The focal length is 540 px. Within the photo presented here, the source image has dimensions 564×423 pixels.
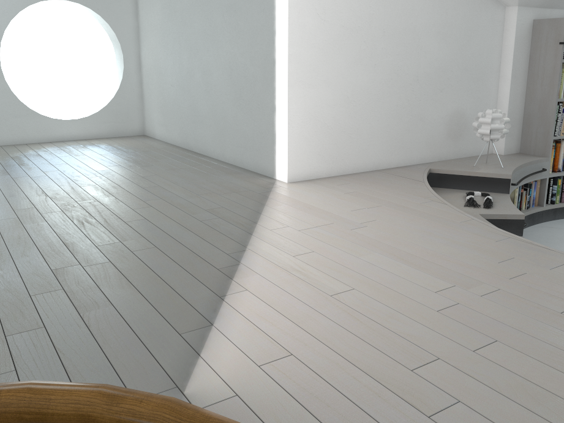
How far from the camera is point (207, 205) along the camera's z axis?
12.0 feet

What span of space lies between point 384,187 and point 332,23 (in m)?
1.36

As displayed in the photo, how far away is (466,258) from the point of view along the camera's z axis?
2.71 metres

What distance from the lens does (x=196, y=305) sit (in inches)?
86.7

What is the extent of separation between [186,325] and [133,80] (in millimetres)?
5410

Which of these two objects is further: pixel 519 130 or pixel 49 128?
pixel 49 128

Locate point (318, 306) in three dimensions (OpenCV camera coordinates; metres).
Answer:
(0.14, 0.38, 2.19)

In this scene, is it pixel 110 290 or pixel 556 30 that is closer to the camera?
pixel 110 290

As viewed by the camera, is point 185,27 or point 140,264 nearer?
point 140,264

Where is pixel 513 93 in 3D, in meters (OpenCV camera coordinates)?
(2.36, -1.21, 5.46)

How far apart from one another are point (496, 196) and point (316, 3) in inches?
86.8

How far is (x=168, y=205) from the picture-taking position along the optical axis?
3661 millimetres

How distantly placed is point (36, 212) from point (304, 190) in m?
1.85

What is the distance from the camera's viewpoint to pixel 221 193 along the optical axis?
13.1 ft

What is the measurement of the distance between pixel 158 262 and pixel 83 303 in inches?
19.4

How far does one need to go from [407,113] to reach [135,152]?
2.84 meters

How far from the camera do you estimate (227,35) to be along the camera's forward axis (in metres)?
4.81

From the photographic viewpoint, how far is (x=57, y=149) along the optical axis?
594 cm

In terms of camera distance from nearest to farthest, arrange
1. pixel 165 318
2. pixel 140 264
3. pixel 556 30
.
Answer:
1. pixel 165 318
2. pixel 140 264
3. pixel 556 30

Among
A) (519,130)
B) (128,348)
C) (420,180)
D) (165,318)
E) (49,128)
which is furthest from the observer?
(49,128)

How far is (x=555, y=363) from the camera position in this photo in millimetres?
1782

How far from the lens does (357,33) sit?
172 inches

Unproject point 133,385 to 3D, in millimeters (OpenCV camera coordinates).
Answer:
(-449, 526, 1673)
